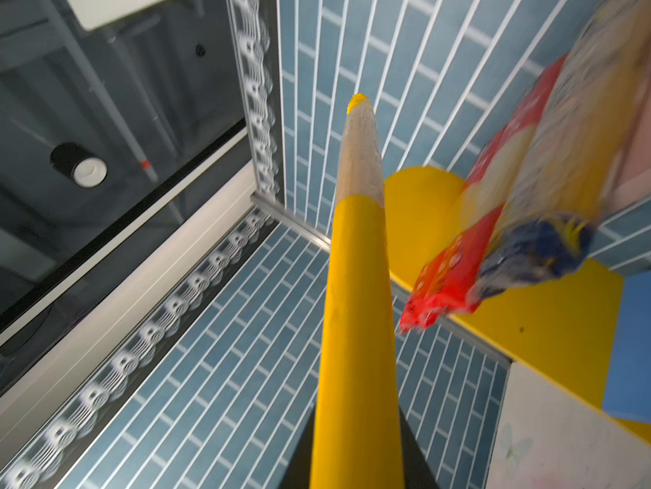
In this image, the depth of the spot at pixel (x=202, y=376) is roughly 70.2 centimeters.
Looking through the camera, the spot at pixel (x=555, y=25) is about 28.7 centimeters away.
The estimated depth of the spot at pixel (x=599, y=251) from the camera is 42.5 centimeters.
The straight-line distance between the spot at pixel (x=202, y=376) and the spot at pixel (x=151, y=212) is 165.7 centimeters.
